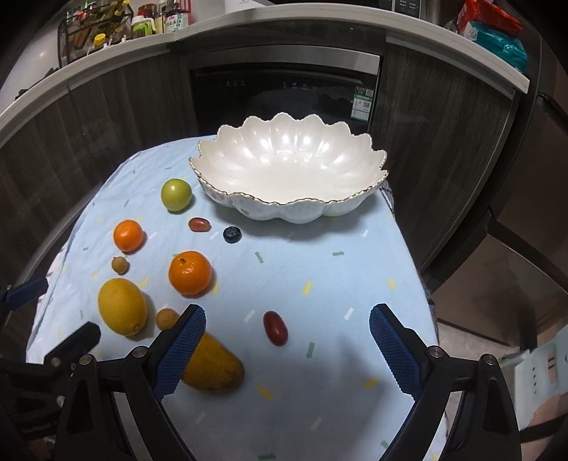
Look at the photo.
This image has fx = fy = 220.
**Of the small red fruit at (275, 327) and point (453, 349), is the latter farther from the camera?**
Yes.

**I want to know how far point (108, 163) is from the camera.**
45.9 cm.

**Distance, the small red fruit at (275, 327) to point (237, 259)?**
9.7 cm.

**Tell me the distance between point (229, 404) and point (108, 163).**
69.3 cm.

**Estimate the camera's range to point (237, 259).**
24.7 cm.

